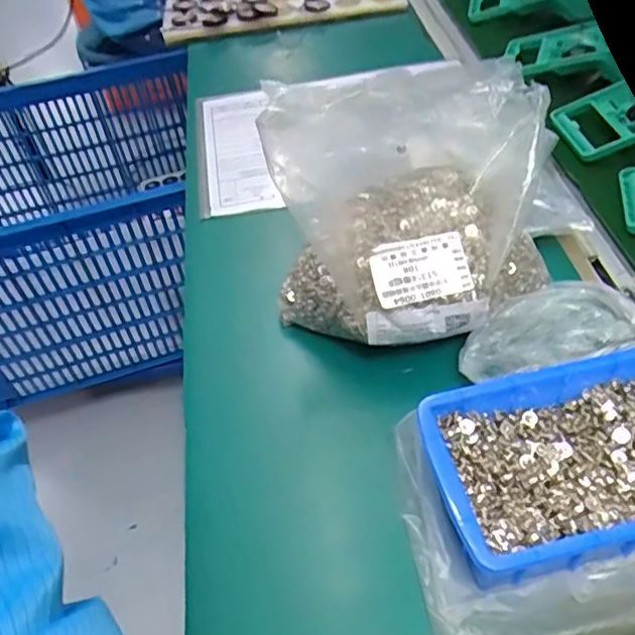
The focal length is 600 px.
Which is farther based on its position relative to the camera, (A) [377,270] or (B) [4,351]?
(B) [4,351]

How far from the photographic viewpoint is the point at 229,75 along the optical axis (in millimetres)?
845

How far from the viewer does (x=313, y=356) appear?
1.430 feet

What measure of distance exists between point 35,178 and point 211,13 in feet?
2.237

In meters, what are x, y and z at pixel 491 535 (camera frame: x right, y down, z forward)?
(0.087, 0.110, 0.299)

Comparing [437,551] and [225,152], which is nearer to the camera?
[437,551]

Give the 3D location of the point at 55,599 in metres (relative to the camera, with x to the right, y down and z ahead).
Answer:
(-0.117, 0.126, 0.267)

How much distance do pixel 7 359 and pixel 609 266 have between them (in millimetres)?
946

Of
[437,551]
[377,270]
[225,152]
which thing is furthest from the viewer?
[225,152]

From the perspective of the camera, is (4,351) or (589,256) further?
(4,351)

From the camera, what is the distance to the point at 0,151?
1.153 meters

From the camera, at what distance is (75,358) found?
107.4 cm

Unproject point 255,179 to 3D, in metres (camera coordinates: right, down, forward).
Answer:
(-0.058, -0.130, 0.563)

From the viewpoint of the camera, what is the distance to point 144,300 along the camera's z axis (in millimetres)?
1042

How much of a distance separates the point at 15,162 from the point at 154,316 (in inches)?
18.71

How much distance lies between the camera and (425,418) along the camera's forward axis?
328mm

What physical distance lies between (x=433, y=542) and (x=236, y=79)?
739 mm

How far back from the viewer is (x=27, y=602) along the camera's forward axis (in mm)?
257

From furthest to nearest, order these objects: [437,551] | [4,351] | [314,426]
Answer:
[4,351] > [314,426] > [437,551]

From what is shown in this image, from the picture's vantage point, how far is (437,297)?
0.368m

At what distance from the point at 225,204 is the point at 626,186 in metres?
0.353

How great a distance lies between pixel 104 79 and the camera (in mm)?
1159

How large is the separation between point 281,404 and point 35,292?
674 mm
